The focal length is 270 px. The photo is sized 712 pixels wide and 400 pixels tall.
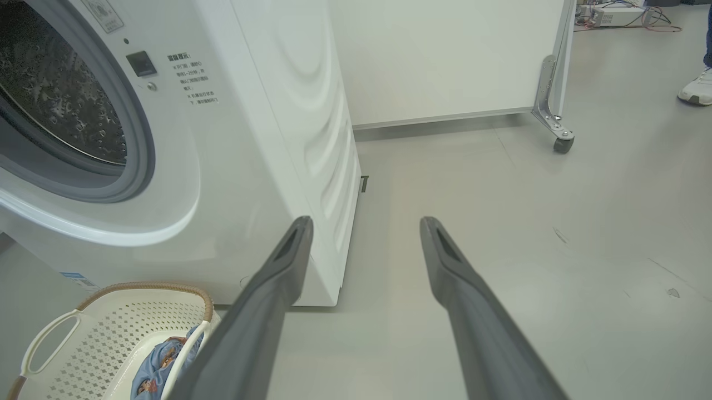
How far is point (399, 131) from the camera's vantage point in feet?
3.628

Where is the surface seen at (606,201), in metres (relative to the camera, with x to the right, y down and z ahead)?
(0.595, -0.051, 0.619)

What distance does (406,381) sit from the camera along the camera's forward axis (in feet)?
1.418

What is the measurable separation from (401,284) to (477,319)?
20.35 inches

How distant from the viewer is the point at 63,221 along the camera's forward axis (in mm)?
463

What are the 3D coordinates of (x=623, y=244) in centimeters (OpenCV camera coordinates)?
(54.7, 4.2, 52.9)

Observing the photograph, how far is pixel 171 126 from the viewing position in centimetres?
30.3

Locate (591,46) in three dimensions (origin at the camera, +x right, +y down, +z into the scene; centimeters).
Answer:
(134.2, -99.8, 144.9)

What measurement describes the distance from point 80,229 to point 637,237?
1.057 metres

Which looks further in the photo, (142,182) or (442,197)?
(442,197)

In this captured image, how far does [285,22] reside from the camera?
0.351 m

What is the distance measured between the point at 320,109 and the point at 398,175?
440 mm

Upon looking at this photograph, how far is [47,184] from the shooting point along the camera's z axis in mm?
416

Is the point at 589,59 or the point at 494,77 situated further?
the point at 589,59

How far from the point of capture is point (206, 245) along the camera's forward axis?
0.416 meters

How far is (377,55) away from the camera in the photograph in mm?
835

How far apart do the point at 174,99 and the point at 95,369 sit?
1.785 feet

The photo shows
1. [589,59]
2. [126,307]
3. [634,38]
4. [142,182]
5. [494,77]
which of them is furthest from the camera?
[634,38]

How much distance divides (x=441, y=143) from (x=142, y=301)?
3.120 feet

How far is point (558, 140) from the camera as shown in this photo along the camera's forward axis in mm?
770

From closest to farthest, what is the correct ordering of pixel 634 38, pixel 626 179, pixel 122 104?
pixel 122 104 < pixel 626 179 < pixel 634 38

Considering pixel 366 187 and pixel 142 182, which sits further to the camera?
pixel 366 187

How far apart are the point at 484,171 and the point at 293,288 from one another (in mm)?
832
